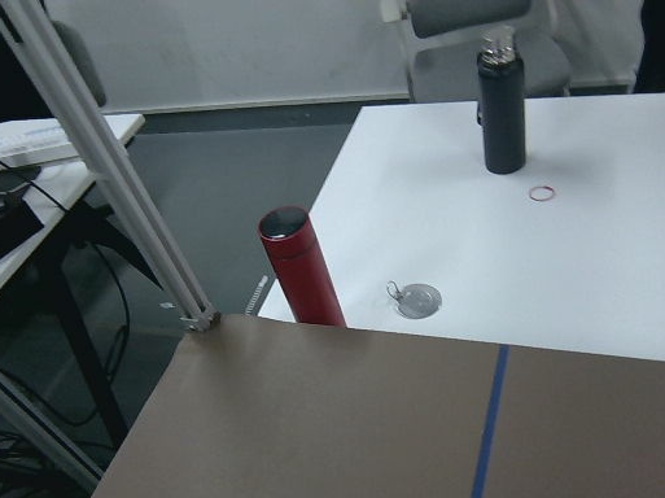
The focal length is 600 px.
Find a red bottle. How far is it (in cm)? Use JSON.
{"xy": [285, 230], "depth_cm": 62.2}
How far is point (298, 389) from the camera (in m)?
0.653
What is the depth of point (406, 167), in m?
0.939
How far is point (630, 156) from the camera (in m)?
0.843
